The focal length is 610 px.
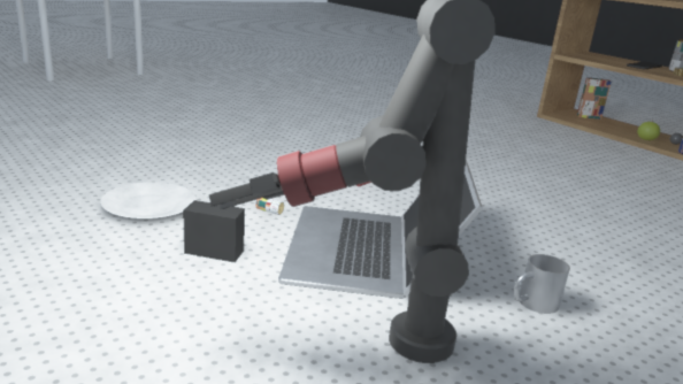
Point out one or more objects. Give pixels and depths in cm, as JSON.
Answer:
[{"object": "mug", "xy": [542, 284], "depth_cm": 110.6}, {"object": "laptop", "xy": [360, 247], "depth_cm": 127.9}, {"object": "plate", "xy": [147, 200], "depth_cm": 142.9}, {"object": "box", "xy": [214, 231], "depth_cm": 117.9}]

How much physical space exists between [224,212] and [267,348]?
1.086 ft

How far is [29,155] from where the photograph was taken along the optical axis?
1646mm

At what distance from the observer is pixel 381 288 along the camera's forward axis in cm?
113.5

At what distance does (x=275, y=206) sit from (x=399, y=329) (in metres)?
0.54

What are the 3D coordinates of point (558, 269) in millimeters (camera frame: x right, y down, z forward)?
(409, 148, 1154)

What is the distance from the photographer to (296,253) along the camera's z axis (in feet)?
4.04

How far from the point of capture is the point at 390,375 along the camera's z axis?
919 mm

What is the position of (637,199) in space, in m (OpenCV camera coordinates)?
(0.832, 0.023, 1.733)

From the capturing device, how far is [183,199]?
4.713 feet

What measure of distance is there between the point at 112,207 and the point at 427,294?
2.586 ft

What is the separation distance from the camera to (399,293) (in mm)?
1123

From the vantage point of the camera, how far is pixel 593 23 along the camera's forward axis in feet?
8.30

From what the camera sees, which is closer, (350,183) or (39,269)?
(350,183)

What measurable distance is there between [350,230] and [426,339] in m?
0.44

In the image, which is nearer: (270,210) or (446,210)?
(446,210)

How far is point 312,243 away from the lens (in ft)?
4.20

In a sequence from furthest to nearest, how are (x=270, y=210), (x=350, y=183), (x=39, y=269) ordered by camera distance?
(x=270, y=210)
(x=39, y=269)
(x=350, y=183)
